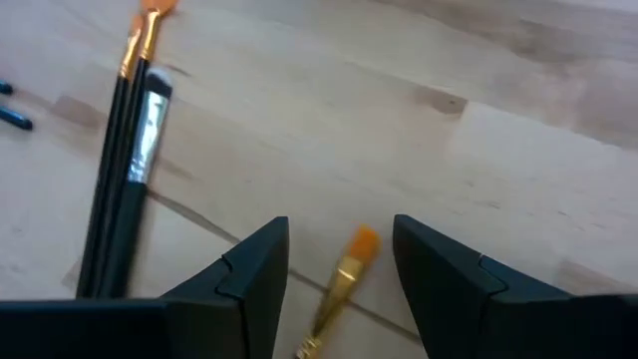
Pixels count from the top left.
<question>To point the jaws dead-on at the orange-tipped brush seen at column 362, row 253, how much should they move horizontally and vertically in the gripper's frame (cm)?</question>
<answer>Right: 0.5 cm, down: 0.7 cm.</answer>
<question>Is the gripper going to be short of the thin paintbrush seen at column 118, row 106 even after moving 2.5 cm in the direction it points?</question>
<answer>Yes.</answer>
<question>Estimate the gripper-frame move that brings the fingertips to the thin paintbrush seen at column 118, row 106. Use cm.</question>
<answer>Left: 10.0 cm, up: 3.4 cm, forward: 5.1 cm.</answer>
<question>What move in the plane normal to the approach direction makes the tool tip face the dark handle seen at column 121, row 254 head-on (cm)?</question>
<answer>Left: 8.4 cm, down: 1.4 cm.</answer>
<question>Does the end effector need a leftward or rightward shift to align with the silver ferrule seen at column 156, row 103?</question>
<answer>Left.</answer>
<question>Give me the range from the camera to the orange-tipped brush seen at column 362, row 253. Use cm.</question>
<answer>About 10.9 cm.</answer>
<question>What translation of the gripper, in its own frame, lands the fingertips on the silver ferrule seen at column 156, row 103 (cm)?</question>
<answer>Left: 8.1 cm, up: 3.6 cm, forward: 4.8 cm.</answer>
